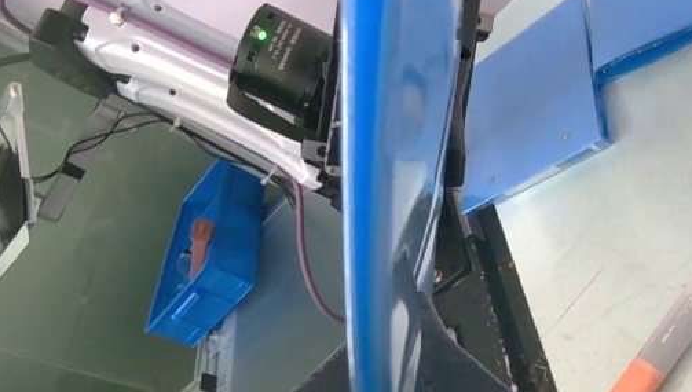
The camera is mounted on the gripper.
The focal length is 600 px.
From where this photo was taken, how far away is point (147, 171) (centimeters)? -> Point (147, 171) sits about 174.7 cm away.
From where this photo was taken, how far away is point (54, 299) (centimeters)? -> Point (54, 299) sits about 167.0 cm away.
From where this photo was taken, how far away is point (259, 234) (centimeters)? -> Point (259, 234) sits about 101.2 cm away.
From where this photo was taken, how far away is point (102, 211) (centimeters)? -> Point (102, 211) sits about 171.8 cm away.
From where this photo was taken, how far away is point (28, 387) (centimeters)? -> Point (28, 387) sits about 168.2 cm away.
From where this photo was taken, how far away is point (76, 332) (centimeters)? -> Point (76, 332) sits about 170.0 cm away.
